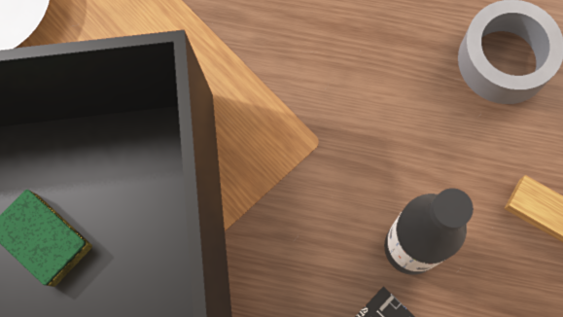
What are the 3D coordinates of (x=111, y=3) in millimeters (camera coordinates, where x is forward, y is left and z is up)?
(810, 201, 184)

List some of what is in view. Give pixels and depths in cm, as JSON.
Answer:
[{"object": "sponge", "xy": [39, 238], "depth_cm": 71.2}, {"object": "bottle", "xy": [429, 230], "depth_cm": 54.0}]

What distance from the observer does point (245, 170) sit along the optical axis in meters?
0.750

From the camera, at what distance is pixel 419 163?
0.744 meters

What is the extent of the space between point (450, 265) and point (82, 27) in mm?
503

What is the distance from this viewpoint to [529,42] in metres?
0.770

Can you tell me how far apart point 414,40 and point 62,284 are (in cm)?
47.5

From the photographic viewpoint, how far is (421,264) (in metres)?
0.610

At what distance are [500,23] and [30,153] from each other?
1.804 feet

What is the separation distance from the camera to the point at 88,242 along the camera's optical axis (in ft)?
2.390

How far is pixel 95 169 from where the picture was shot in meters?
0.756

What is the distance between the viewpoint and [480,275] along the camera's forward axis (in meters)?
0.709

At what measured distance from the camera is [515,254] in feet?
2.338

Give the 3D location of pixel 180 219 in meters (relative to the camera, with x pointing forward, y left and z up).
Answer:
(0.737, 0.109, -0.065)
